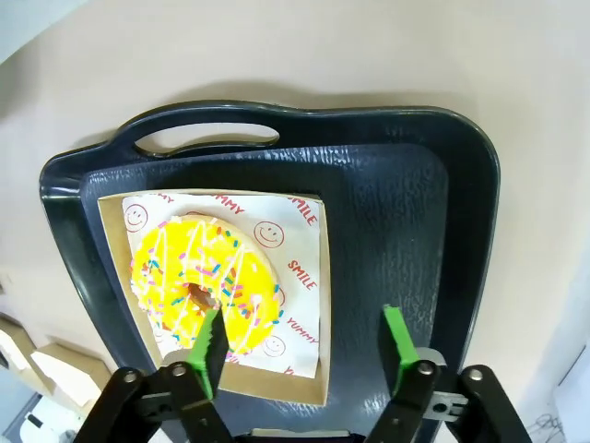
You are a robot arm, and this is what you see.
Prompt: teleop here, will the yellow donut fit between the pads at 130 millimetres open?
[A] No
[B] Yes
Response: [B] Yes

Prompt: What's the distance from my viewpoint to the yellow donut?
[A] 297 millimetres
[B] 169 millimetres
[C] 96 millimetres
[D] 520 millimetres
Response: [B] 169 millimetres

